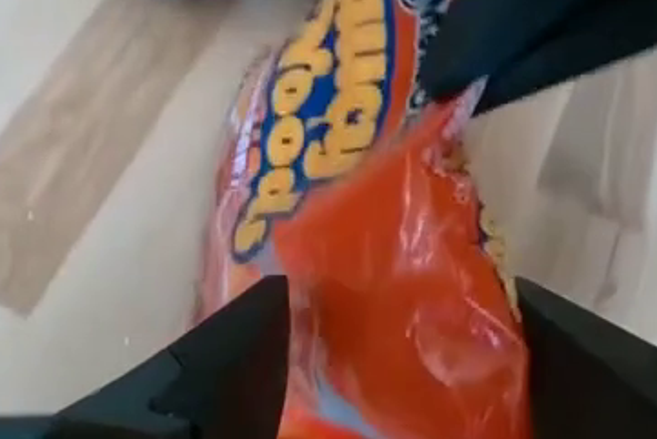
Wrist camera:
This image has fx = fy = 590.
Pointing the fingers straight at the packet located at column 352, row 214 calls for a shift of 0.3 in left and 0.6 in up.
